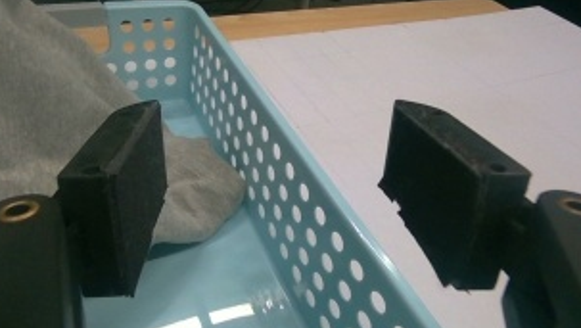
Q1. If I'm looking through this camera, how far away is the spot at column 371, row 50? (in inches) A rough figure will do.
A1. 19 in.

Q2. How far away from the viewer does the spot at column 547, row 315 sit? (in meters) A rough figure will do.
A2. 0.07 m.

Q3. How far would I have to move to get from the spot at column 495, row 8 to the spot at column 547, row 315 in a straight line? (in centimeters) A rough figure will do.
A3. 76 cm.

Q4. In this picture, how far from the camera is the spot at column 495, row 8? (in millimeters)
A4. 710 mm.

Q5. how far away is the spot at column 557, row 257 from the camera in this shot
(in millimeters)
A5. 68 mm.

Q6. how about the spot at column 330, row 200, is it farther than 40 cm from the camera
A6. No.

